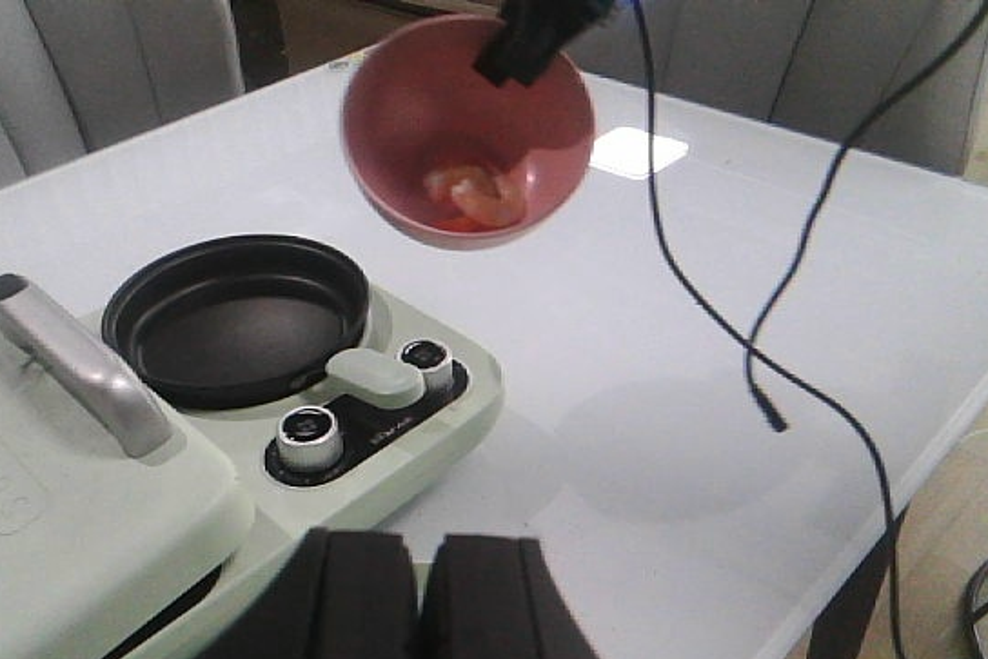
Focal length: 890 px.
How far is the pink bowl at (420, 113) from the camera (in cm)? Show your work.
True size ≈ 12.0 cm
Edges: (357, 74), (571, 191)
Apparent size = sqrt((571 - 357)^2 + (191 - 74)^2) = 244 px
Depth = focal length * true size / apparent size = 890 * 12.0 / 244 = 43.8 cm
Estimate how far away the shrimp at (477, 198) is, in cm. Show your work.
True size ≈ 4.8 cm
Edges: (431, 198), (523, 198)
Apparent size = 523 - 431 = 92 px
Depth = focal length * true size / apparent size = 890 * 4.8 / 92 = 46.4 cm
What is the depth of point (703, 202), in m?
0.79
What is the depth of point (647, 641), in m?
0.45
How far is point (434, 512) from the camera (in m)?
0.52
